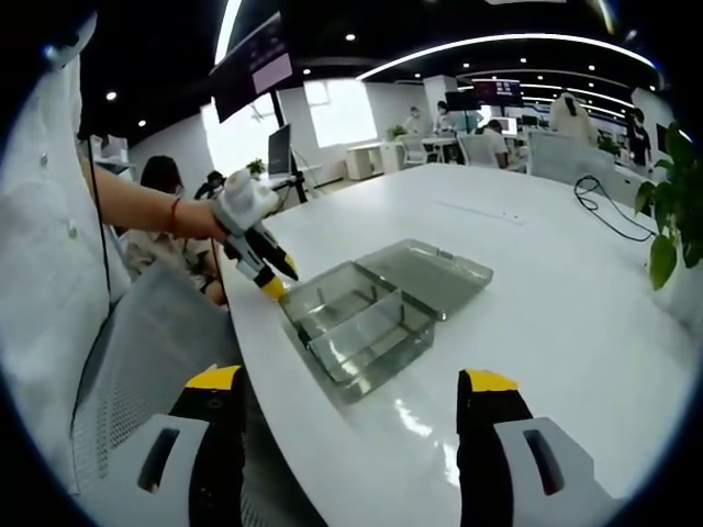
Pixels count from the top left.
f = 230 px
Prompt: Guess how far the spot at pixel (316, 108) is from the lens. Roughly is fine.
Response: Approx. 4337 millimeters

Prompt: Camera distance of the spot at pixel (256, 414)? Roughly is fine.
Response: Approx. 199 millimeters

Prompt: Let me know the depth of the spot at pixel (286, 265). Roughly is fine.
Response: Approx. 380 millimeters

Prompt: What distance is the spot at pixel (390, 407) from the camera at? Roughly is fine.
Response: Approx. 182 millimeters

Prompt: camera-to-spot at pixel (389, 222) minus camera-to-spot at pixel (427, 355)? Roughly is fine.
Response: Approx. 322 millimeters

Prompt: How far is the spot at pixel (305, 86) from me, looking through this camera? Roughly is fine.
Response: Approx. 4024 millimeters

